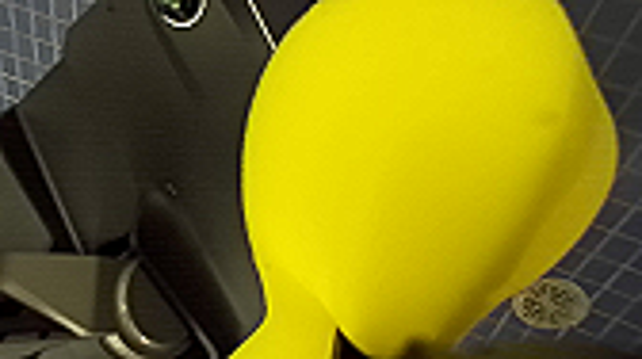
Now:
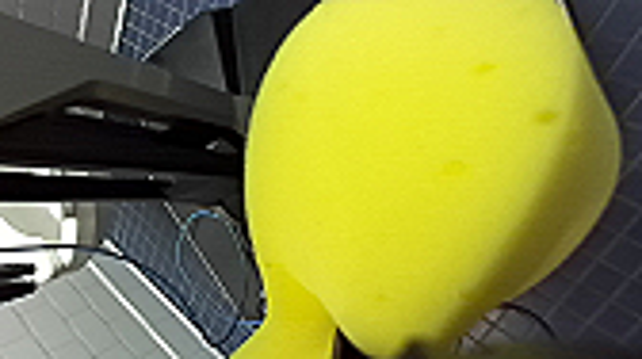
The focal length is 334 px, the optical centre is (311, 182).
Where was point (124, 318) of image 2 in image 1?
out of view
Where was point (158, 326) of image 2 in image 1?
out of view
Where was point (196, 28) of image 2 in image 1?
out of view
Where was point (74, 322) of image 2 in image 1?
out of view
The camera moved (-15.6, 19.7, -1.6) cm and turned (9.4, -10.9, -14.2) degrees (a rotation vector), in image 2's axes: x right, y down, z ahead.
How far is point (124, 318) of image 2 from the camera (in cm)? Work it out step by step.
In image 1: out of view, so can't triangulate
Depth by eye ~ 103.7 cm
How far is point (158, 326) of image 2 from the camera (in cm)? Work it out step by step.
In image 1: out of view, so can't triangulate
Depth by eye ~ 105.8 cm
